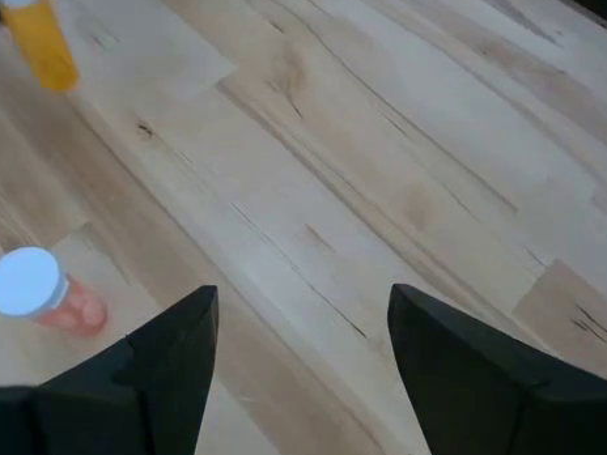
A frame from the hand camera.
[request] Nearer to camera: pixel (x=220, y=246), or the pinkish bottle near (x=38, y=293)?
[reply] pinkish bottle near (x=38, y=293)
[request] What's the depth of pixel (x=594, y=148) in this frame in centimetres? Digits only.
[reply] 27.4
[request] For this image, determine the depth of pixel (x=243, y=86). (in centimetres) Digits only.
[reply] 27.0
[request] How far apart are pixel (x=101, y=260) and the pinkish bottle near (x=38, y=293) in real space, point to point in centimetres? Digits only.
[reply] 7.1
